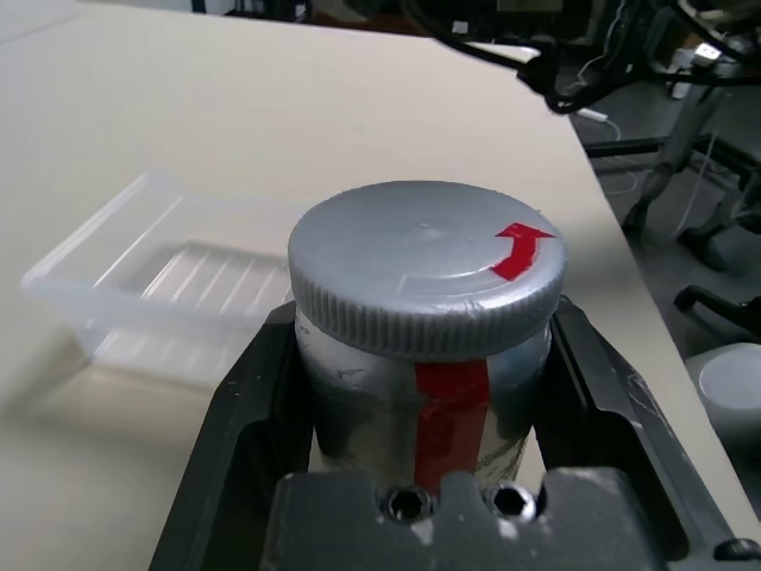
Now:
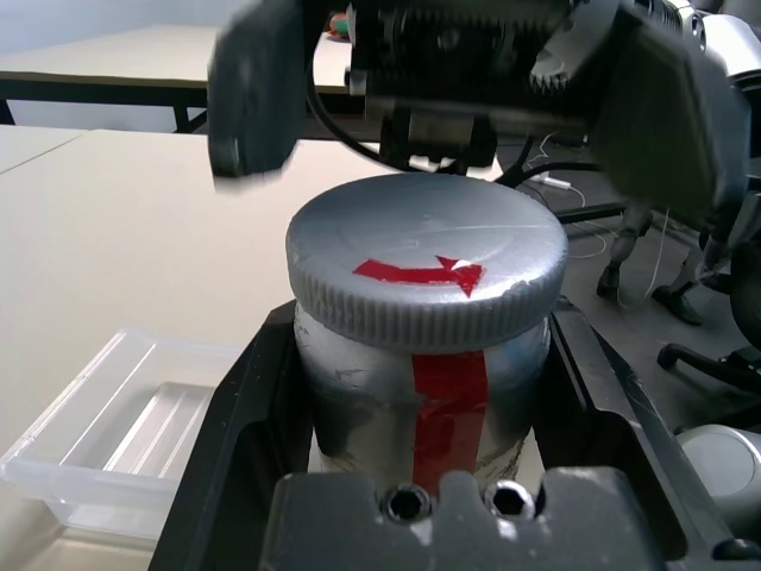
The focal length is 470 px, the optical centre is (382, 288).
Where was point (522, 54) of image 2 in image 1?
out of view
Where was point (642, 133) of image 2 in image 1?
out of view
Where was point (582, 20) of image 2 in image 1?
out of view
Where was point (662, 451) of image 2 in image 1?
on the gripper
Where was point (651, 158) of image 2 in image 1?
out of view
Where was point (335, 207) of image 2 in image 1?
on the gripper
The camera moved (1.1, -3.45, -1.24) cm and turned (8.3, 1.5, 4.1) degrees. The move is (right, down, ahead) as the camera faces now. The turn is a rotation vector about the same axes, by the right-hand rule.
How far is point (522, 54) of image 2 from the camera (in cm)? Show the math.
In image 1: out of view, so can't triangulate
Depth ≈ 13.8 cm
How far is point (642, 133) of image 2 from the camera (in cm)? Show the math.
In image 1: out of view, so can't triangulate
Depth ≈ 10.9 cm
